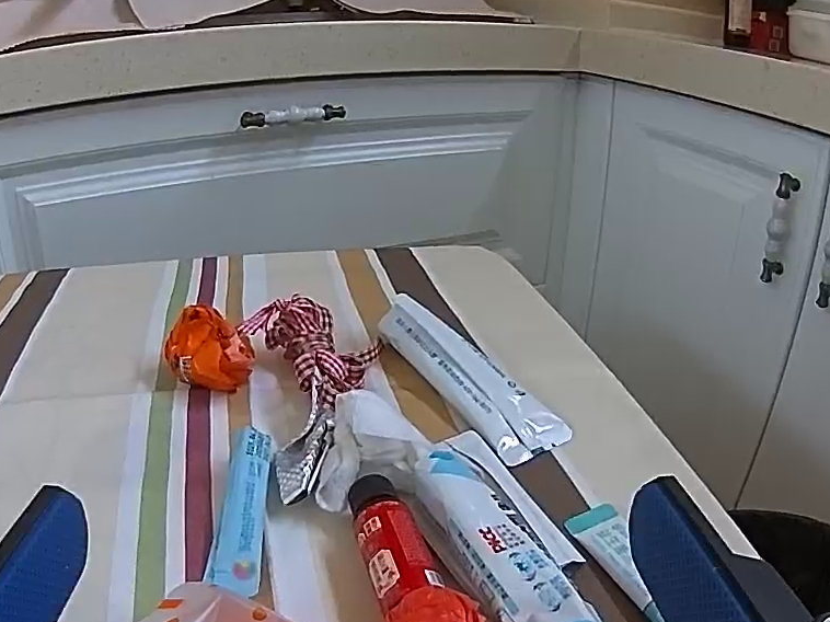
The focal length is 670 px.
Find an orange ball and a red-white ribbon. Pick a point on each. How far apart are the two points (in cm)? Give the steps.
Orange ball: at (206, 346), depth: about 35.0 cm
Red-white ribbon: at (308, 342), depth: about 36.4 cm
Difference in the image plane: about 5.3 cm
Depth difference = 36.4 - 35.0 = 1.4 cm
Straight-line distance = sqrt(difference in the image plane^2 + depth difference^2) = sqrt(5.3^2 + 1.4^2) = 5.5 cm
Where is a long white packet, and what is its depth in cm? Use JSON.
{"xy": [472, 375], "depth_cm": 34.1}
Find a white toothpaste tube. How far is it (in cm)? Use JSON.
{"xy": [510, 566], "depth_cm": 21.2}
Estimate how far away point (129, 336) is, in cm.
41.8
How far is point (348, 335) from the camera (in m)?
0.418
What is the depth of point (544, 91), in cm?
84.2
